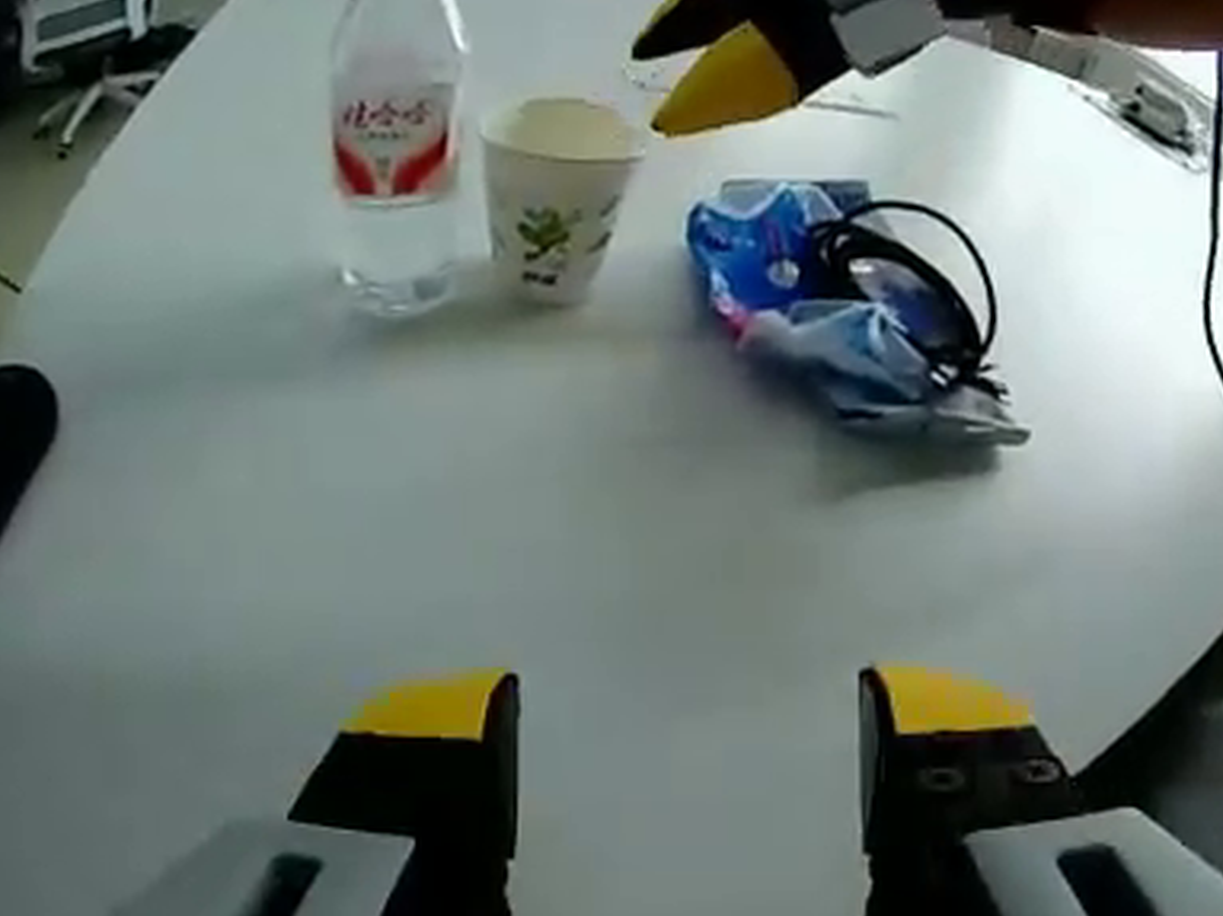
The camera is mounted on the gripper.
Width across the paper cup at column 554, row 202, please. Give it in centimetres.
Around 5.5 centimetres.
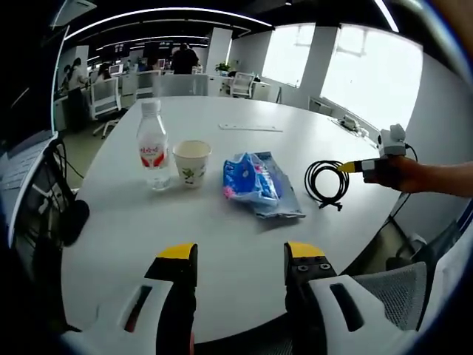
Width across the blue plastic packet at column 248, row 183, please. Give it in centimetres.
Around 10.6 centimetres.
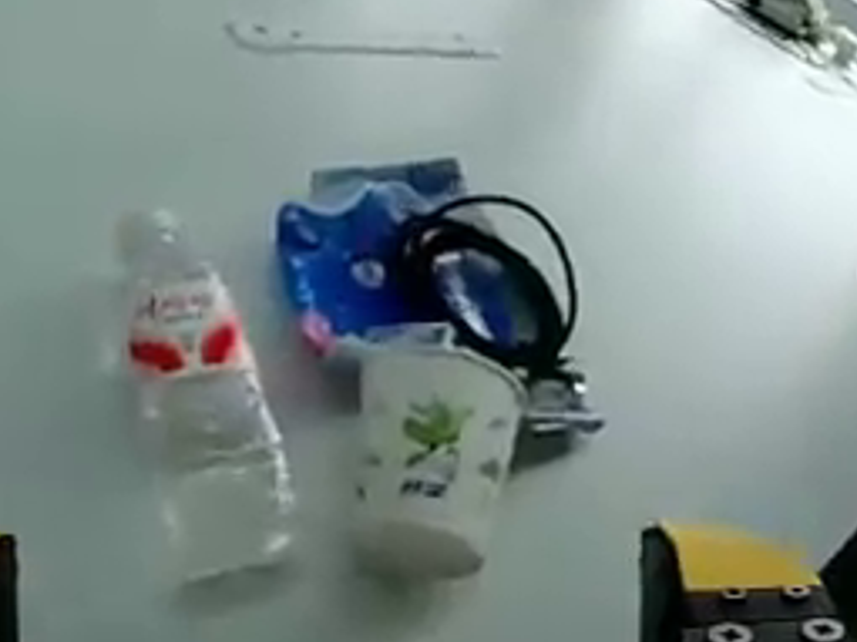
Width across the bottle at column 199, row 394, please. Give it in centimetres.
Around 4.9 centimetres.
